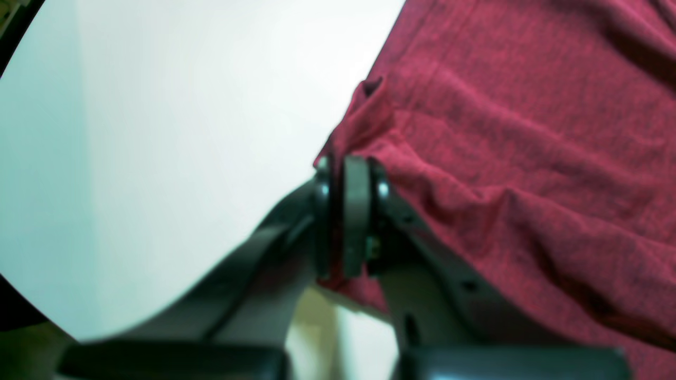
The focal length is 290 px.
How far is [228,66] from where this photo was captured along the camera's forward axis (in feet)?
0.54

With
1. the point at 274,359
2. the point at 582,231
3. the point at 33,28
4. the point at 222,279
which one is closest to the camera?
the point at 274,359

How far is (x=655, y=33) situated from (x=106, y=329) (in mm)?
330

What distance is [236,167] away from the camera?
6.15 inches

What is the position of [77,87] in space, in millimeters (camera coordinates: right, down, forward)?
(-163, -65, 173)

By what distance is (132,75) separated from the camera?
17.1 cm

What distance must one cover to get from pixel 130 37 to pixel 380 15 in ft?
0.50

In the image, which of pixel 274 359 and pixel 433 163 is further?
pixel 433 163

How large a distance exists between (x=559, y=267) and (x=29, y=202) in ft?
0.94

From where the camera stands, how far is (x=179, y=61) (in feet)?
0.56

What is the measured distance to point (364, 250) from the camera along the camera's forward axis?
104 millimetres

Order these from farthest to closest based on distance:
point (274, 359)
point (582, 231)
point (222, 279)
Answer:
point (582, 231)
point (222, 279)
point (274, 359)

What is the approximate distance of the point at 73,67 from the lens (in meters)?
0.17

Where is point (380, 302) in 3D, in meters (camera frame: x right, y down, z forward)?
(0.018, 0.053, 0.138)

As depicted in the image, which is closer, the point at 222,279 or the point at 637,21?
the point at 222,279

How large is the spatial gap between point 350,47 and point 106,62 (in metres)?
0.15

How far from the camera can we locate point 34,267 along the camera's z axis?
15.8 cm

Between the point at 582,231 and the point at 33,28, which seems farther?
the point at 33,28

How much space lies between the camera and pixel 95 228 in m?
0.16

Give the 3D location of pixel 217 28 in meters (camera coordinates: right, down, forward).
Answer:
(-0.075, -0.099, 0.170)

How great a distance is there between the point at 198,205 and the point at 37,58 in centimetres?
15.1

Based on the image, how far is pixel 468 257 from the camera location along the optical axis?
0.456 ft

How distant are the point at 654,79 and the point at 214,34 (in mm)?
242
